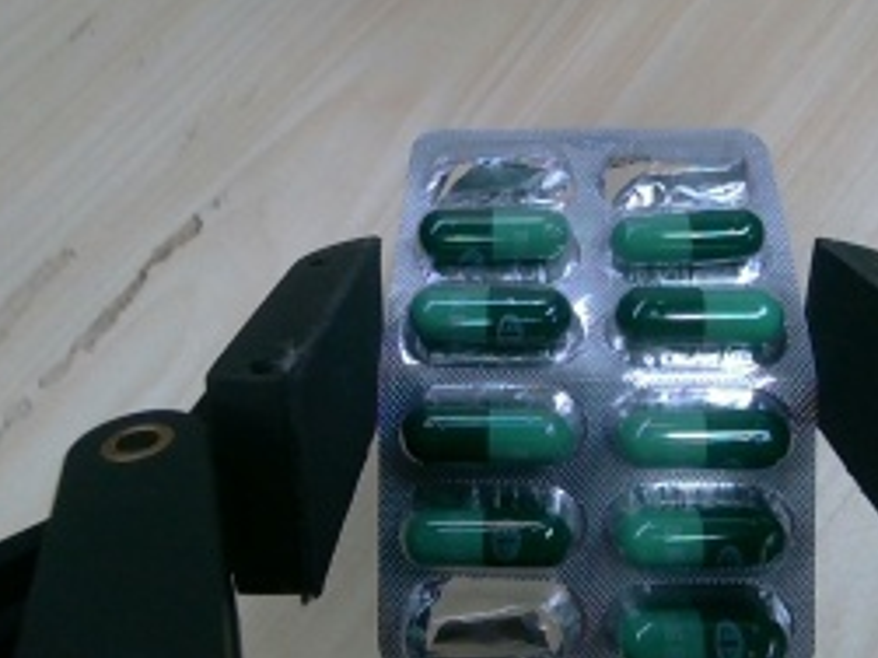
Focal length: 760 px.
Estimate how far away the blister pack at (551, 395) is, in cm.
8.7
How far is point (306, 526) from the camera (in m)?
0.07
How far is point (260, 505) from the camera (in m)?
0.07
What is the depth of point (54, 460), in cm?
19.8
